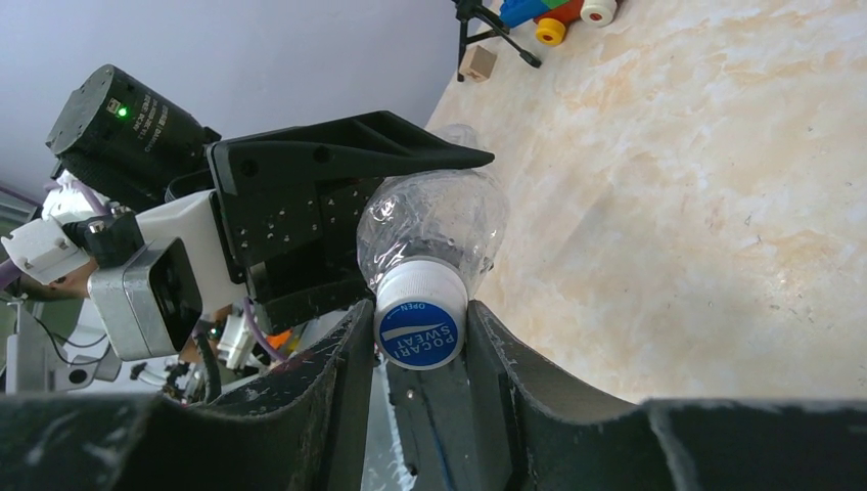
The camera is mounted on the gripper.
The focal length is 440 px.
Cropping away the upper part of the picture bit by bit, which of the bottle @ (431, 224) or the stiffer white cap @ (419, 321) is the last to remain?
the stiffer white cap
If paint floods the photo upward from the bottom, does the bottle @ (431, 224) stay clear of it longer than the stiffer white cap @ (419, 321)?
yes
